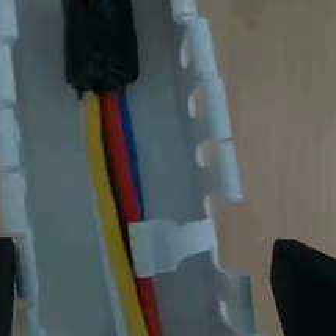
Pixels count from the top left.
(1) Okay, the spot at (x=27, y=272) versus the spot at (x=310, y=189): which one's closer to the camera?
Solution: spot at (x=27, y=272)
(2) distance camera the spot at (x=262, y=93)
I need it in centimetres. No need to be exact. Just the number.
Solution: 16
(3) Are the camera and the spot at (x=313, y=163) separated by more than 24 cm? (yes/no)
Solution: No.
(4) Estimate the camera's range to the spot at (x=250, y=209). I need it in centimetres. No need to be exact. Just the number.
Solution: 16
